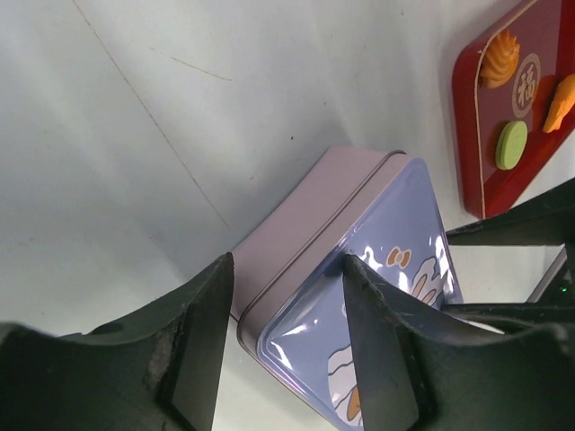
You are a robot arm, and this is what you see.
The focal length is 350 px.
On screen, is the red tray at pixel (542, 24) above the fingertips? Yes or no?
Yes.
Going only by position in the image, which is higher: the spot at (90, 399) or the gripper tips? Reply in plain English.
In the image, the gripper tips appear higher than the spot at (90, 399).
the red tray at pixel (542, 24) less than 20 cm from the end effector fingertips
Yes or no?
no
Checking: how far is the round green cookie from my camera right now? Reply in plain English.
The depth of the round green cookie is 31 cm.
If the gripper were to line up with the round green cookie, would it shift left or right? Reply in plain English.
Relative to the end effector, the round green cookie falls on the right.
